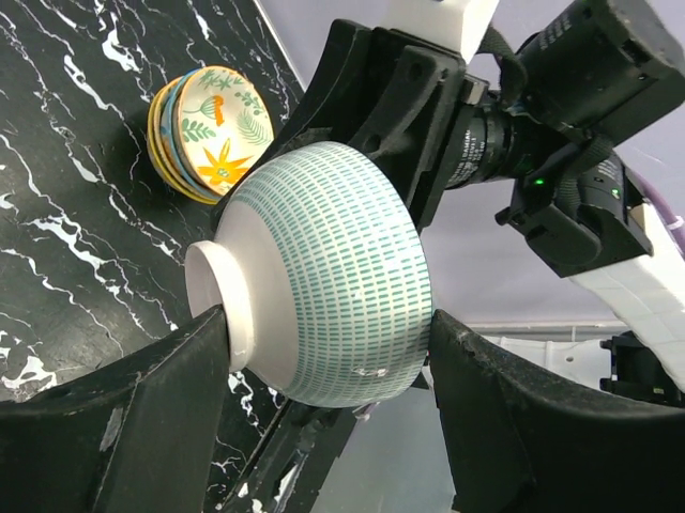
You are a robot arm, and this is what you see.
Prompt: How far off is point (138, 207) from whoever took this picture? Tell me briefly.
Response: Maybe 40.8 cm.

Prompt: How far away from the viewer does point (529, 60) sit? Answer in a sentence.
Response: The camera is 21.5 cm from point (529, 60).

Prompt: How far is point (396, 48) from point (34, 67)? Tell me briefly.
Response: About 33.4 cm.

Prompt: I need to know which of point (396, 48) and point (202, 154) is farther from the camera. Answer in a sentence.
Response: Point (202, 154) is deeper.

